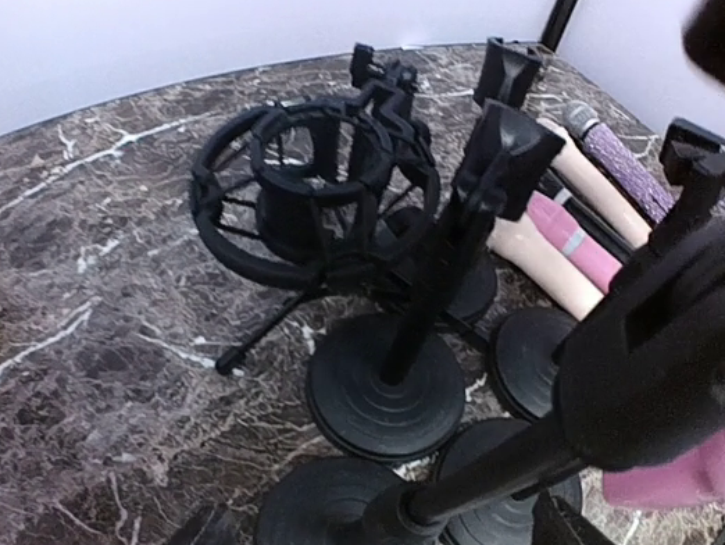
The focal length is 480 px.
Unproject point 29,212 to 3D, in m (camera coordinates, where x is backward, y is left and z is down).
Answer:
(-0.369, 0.311, -0.057)

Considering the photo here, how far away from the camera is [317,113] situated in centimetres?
18.2

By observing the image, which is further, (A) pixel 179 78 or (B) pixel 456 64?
(B) pixel 456 64

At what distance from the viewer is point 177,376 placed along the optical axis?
30.7 cm

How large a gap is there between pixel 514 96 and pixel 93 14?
452mm

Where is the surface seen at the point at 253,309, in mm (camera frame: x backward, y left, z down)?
(-351, 82, 27)

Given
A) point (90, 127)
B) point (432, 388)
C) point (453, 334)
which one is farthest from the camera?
point (90, 127)

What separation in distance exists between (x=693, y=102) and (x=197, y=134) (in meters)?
0.783

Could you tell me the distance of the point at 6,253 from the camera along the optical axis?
1.107 ft

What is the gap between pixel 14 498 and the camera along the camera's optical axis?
0.750 ft

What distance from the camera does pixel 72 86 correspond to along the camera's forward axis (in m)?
0.466

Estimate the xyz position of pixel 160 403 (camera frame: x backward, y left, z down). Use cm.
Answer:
(-29.2, 13.6, 8.8)

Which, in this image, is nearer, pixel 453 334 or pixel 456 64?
pixel 453 334

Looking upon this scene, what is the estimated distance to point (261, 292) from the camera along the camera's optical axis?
1.186 ft

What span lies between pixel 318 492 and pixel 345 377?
0.079m

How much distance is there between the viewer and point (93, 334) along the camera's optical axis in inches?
12.32

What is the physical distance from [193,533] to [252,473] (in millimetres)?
220

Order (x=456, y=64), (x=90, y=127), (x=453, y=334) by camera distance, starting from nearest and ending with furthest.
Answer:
1. (x=453, y=334)
2. (x=90, y=127)
3. (x=456, y=64)

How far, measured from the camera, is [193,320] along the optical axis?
33.6cm

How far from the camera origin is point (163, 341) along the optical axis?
1.054ft

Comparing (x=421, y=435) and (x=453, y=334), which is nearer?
(x=421, y=435)

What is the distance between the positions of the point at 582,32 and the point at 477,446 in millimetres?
856

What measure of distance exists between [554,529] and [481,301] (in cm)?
30.3
